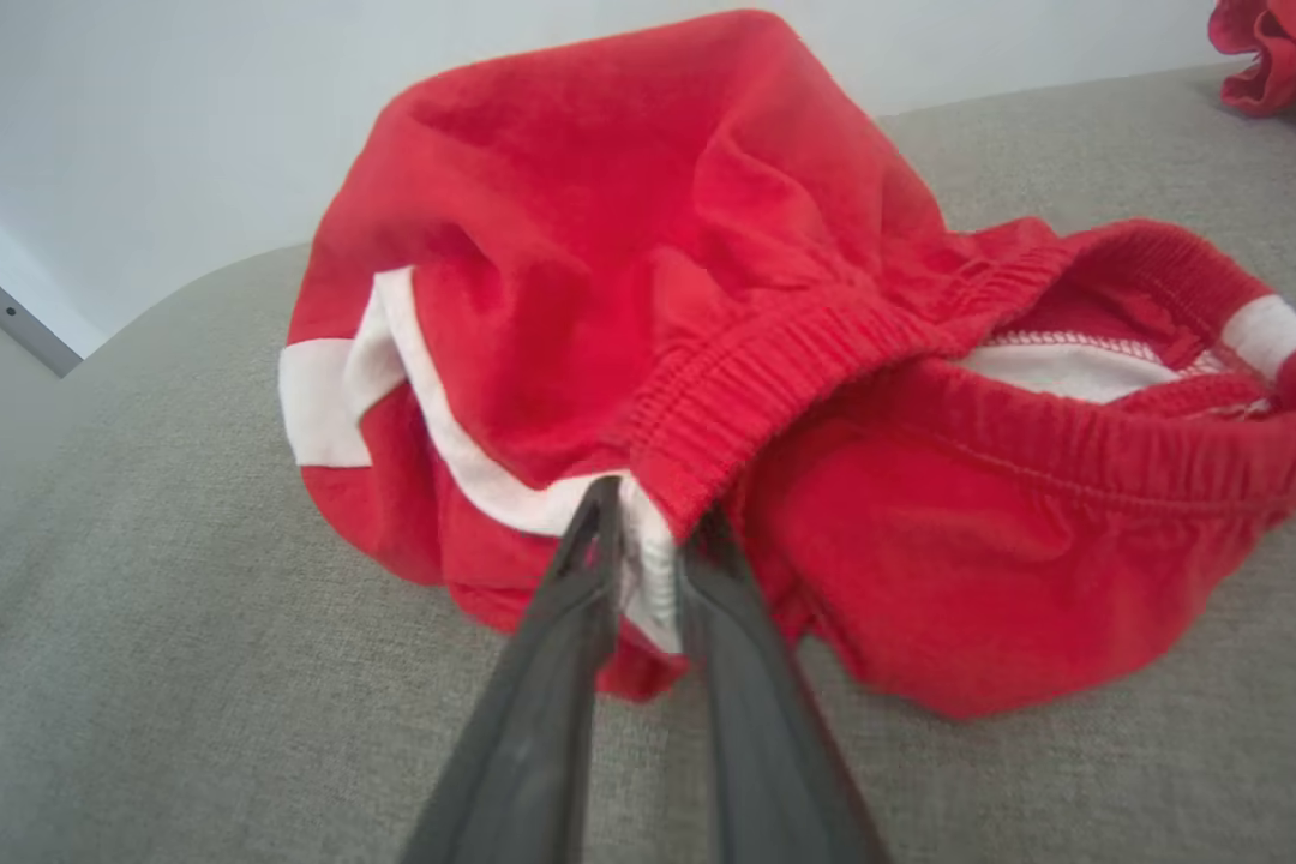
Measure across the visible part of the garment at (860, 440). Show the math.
Physical size ≈ 19.1 cm
Edge pixels: (349, 174), (1195, 615)
Size in the image = √((1195 − 349)² + (615 − 174)²) = 954 px
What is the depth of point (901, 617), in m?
0.102
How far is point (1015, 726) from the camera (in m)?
0.102
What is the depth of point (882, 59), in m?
0.424
